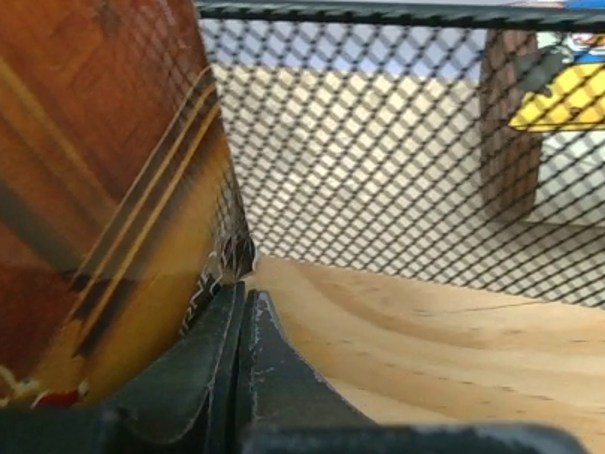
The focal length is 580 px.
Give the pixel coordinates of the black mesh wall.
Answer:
[463,144]

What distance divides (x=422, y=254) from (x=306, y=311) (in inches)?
8.10

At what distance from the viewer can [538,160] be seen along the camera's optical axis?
0.269 meters

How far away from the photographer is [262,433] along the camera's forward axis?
3.4 cm

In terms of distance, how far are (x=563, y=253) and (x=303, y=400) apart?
286mm

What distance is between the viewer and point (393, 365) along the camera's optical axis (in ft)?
0.465

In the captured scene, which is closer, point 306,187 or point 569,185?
point 569,185

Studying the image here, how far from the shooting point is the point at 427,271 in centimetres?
34.7

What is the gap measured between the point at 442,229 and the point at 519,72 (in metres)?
0.114

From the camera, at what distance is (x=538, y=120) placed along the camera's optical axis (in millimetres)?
261

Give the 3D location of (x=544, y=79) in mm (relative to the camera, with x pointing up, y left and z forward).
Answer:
(66, -108, 262)

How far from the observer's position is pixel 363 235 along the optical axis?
361 millimetres

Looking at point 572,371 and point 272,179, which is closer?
point 572,371

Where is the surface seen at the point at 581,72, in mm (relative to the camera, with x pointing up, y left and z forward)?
(68, -123, 258)

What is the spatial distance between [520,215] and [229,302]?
212 millimetres

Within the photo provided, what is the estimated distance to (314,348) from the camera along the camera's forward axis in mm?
148

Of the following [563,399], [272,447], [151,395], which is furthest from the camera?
[563,399]

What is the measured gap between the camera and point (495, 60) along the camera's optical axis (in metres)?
0.295
